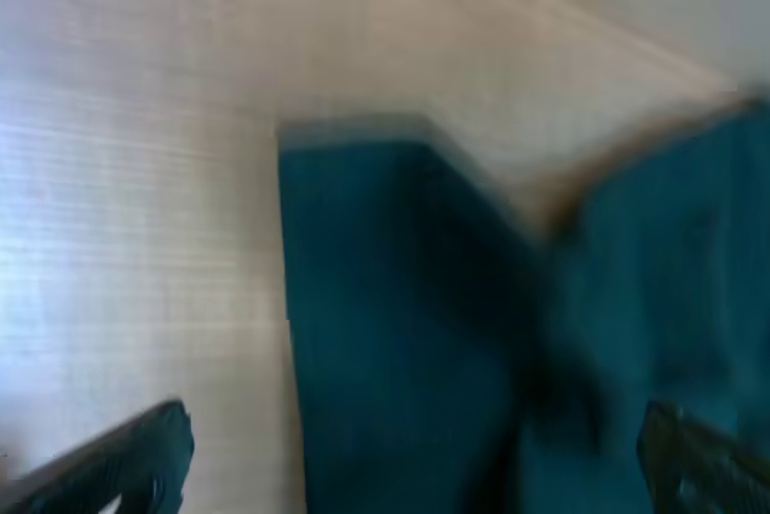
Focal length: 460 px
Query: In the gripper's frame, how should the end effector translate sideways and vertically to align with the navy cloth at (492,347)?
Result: Right 3.4 cm and down 5.8 cm.
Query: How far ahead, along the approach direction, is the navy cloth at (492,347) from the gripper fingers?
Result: 10.2 cm.
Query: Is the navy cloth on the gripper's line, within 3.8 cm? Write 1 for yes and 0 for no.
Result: 0
